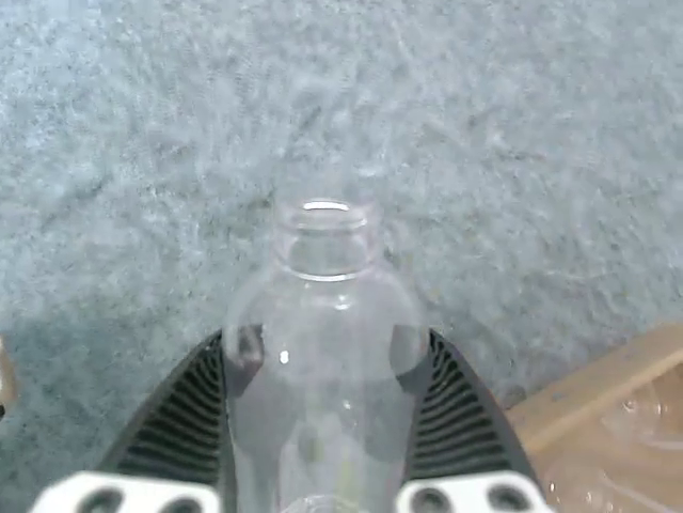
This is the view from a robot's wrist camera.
Q: How far back from the lens is the spot at pixel column 100, row 418?
A: 20.5 cm.
Q: What's the camera's distance to the spot at pixel column 529, row 206?
A: 27.4 cm.
Q: Tell me the distance from the viewpoint to the spot at pixel column 619, row 264.
A: 27.6 cm.
Q: Tell me the distance between the camera and the spot at pixel column 439, row 43.
A: 28.9 cm.
Q: the spot at pixel column 107, row 74 further from lens than the spot at pixel column 515, row 143
A: No.
Q: What's the depth to the spot at pixel column 381, row 218?
A: 25.3 cm.
